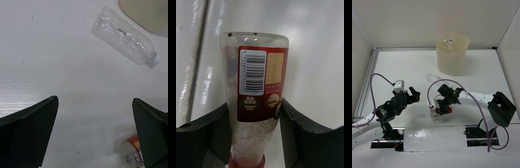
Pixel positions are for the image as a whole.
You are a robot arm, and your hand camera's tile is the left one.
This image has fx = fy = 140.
* **fingertip plane to the bin at <156, 10>:** 31.6 cm
* **the bin at <156, 10> lateral offset:** 15.8 cm to the right
